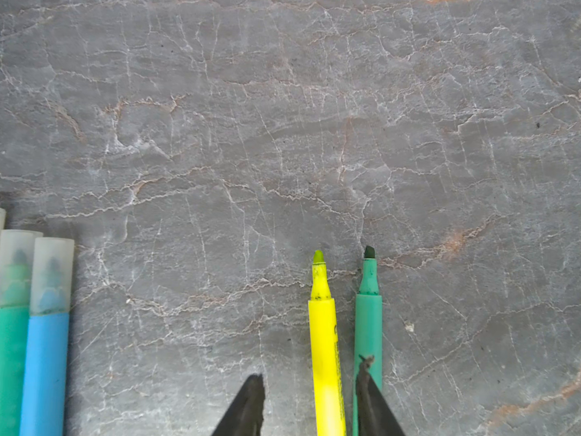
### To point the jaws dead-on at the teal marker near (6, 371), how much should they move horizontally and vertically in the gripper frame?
Move the gripper 14.1 cm left and 2.5 cm down.

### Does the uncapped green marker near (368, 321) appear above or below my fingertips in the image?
In the image, the uncapped green marker near (368, 321) is above the fingertips.

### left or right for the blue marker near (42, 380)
The blue marker near (42, 380)? left.

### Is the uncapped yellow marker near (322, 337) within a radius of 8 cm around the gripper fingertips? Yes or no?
Yes

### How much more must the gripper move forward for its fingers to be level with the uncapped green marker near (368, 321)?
Around 5.2 cm forward.

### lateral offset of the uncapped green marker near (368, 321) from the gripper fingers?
About 3.5 cm right, I think.

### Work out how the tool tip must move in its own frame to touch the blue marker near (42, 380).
The TCP reaches the blue marker near (42, 380) after a tool-frame translation of 12.5 cm left, 3.0 cm down and 2.8 cm forward.

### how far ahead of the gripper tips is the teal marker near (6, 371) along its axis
I'd say 2.9 cm.

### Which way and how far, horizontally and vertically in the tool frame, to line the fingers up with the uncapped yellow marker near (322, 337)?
Shift 1.0 cm right and 2.3 cm down.

